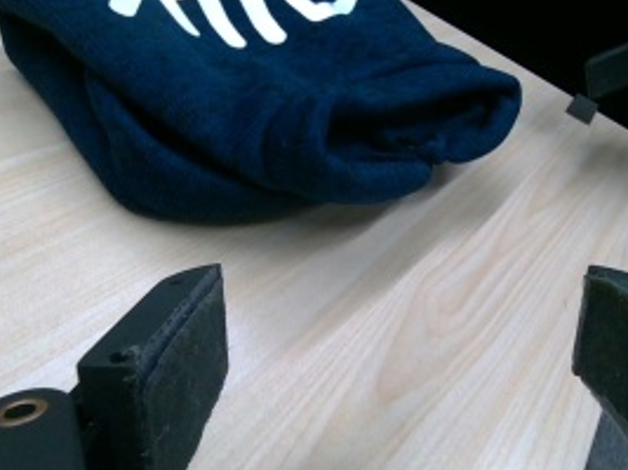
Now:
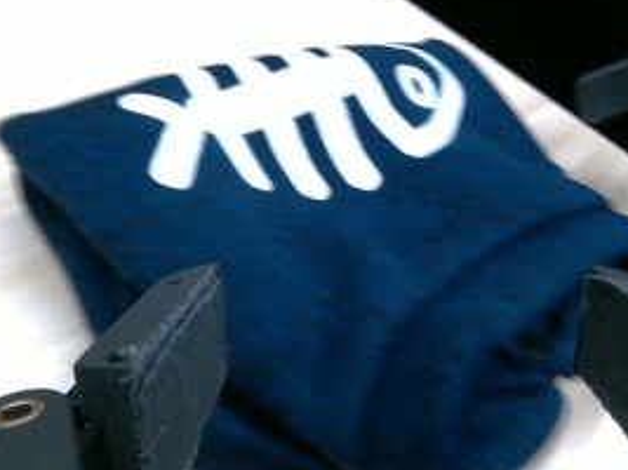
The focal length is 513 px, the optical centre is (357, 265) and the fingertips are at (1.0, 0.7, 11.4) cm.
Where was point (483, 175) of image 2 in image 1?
[370, 31]
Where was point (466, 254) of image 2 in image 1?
[352, 76]
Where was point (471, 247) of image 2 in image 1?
[356, 72]
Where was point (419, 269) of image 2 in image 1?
[315, 82]
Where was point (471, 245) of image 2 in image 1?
[356, 71]
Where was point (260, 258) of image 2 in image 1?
[190, 60]
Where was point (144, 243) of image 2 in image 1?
[103, 40]
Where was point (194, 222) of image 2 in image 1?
[140, 33]
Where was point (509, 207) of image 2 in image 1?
[388, 51]
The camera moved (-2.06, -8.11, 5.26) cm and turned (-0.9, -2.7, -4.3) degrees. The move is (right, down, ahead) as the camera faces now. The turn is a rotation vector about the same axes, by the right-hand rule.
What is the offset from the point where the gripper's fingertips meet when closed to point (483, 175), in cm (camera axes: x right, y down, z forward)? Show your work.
In image 1: (370, 31)
Lens distortion: small
With the camera's turn undone = (370, 31) rotated by (0.9, 2.7, 4.3) degrees = (412, 23)
Shift in y = 23 − 175 = -152 px
Pixels from centre = 23 − 265 = -242 px
Depth = (focal length × move down − pixels from centre × move ahead) ÷ shift = (513 × (-8.11) − (-242) × 5.26) ÷ (-152) = (-4160.43 − (-1272.92)) ÷ (-152) = -2887.51 ÷ (-152) = 19.0 cm
Right of the camera = (x − centre x) × depth ÷ focal length = (483 − 357) × 19.0 ÷ 513 = 4.7 cm
Down from the camera = (y − centre y) × depth ÷ focal length = (175 − 265) × 19.0 ÷ 513 = -3.3 cm
From the fingertips = (right, down, depth) − fingertips = (4.7, -3.3, 19.0) − (1.0, 0.7, 11.4) = (3.7, -4.0, 7.6) cm
Is that point where the fingertips would close? no
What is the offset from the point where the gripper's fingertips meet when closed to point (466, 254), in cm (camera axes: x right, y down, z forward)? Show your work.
In image 1: (352, 76)
Lens distortion: small
With the camera's turn undone = (352, 76) rotated by (0.9, 2.7, 4.3) degrees = (391, 68)
Shift in y = 68 − 254 = -186 px
Pixels from centre = 68 − 265 = -197 px
Depth = (focal length × move down − pixels from centre × move ahead) ÷ shift = (513 × (-8.11) − (-197) × 5.26) ÷ (-186) = (-4160.43 − (-1036.22)) ÷ (-186) = -3124.21 ÷ (-186) = 16.8 cm
Right of the camera = (x − centre x) × depth ÷ focal length = (466 − 357) × 16.8 ÷ 513 = 3.6 cm
Down from the camera = (y − centre y) × depth ÷ focal length = (254 − 265) × 16.8 ÷ 513 = -0.4 cm
From the fingertips = (right, down, depth) − fingertips = (3.6, -0.4, 16.8) − (1.0, 0.7, 11.4) = (2.6, -1.1, 5.4) cm
Is that point where the fingertips would close? no
